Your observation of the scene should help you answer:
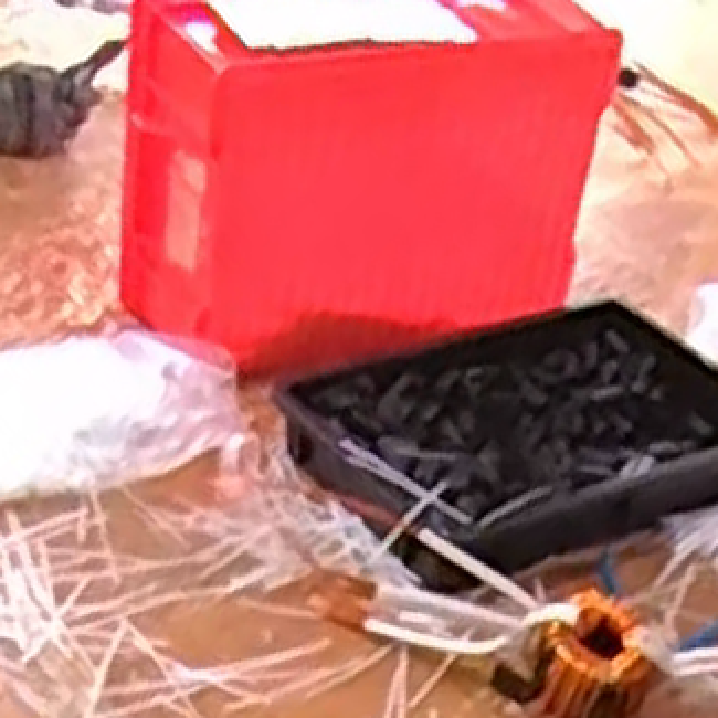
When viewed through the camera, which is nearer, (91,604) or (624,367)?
(91,604)

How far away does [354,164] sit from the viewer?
142.0 cm

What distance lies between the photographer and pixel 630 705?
3.710 ft

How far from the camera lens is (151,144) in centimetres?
144.1

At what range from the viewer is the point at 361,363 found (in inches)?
56.34

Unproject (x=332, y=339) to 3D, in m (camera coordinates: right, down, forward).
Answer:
(-0.022, -0.016, 1.487)

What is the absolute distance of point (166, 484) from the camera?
1317 millimetres

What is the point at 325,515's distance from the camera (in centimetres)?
129.3

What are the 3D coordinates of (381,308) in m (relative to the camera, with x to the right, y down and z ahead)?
(0.019, -0.043, 1.491)

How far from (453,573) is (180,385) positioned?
26.3 centimetres

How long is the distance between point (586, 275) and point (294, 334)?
1.216ft

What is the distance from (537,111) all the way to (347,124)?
0.178m

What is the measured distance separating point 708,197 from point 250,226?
28.51 inches

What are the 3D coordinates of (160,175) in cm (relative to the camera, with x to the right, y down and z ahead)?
(-16.2, -14.9, 145.6)

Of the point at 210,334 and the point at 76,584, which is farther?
the point at 210,334

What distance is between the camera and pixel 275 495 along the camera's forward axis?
131.2 centimetres

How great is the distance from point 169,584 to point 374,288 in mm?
356

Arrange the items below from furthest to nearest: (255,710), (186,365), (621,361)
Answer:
(621,361) > (186,365) > (255,710)

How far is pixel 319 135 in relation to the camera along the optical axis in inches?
54.89

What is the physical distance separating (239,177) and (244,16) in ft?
0.453

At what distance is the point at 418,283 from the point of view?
1494 millimetres

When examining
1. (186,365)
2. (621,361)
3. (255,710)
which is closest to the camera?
(255,710)

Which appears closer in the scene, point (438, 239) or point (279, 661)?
point (279, 661)
